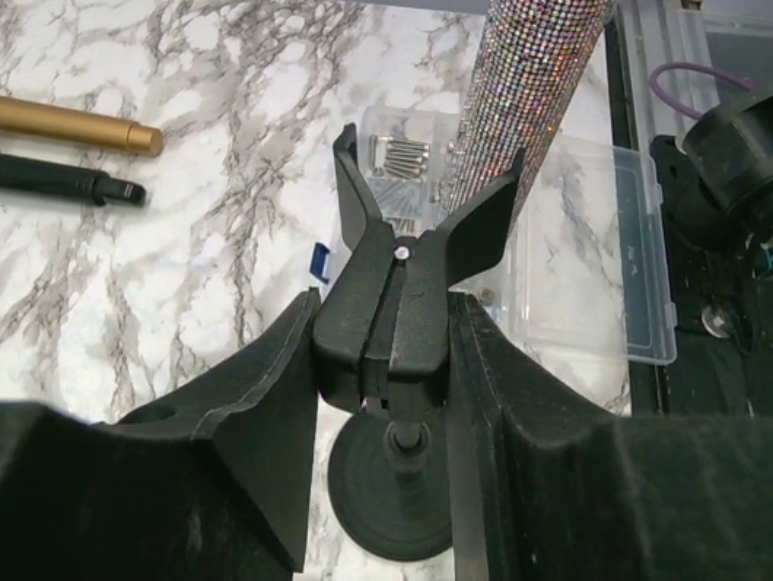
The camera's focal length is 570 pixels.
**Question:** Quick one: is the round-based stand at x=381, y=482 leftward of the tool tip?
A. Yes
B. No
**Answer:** A. Yes

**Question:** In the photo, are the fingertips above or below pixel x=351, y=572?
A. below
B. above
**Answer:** B. above

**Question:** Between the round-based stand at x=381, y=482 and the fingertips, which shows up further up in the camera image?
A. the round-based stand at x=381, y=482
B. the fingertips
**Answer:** B. the fingertips

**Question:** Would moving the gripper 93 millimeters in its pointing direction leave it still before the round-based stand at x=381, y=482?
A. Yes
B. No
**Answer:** B. No

